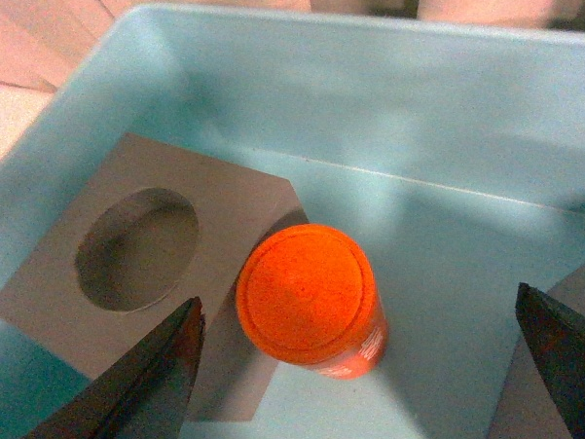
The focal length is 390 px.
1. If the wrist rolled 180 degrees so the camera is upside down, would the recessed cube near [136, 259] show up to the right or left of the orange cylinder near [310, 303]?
right
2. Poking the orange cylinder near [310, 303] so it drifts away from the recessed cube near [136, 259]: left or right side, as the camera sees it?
left
